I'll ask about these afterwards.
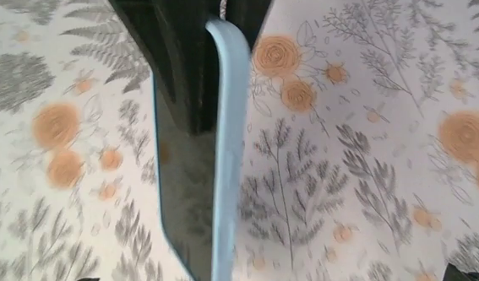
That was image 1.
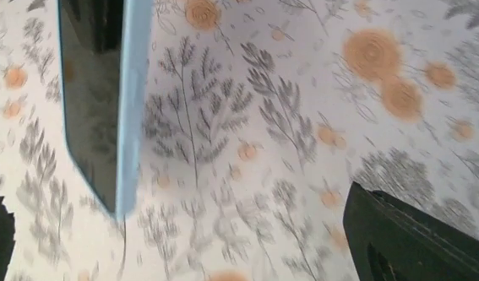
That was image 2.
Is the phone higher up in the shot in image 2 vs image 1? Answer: yes
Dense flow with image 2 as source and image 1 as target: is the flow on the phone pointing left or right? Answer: right
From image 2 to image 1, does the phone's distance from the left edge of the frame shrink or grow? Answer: grow
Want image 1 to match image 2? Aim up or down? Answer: down
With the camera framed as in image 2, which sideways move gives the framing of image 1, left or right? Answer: left
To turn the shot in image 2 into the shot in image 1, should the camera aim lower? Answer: no
